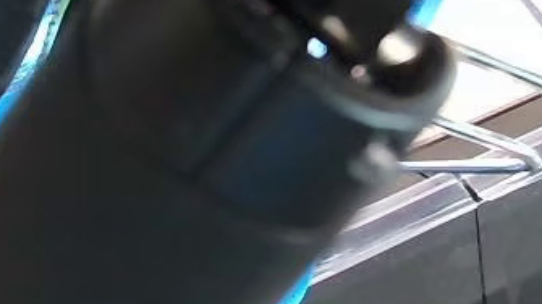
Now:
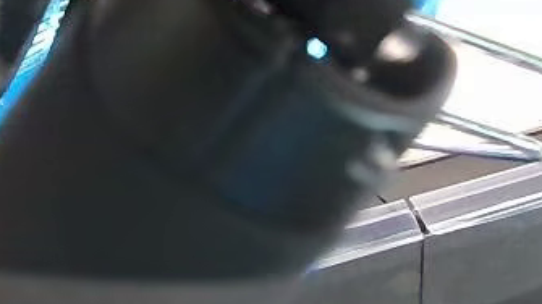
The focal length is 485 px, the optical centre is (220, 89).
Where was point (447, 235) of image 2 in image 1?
[499, 199]
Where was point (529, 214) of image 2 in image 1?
out of view
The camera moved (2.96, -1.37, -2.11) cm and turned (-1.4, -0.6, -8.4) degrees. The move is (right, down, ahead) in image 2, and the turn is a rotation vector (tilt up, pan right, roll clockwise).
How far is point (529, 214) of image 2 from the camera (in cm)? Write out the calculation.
Same point in image 1: out of view, so can't triangulate
Depth ≈ 54.8 cm
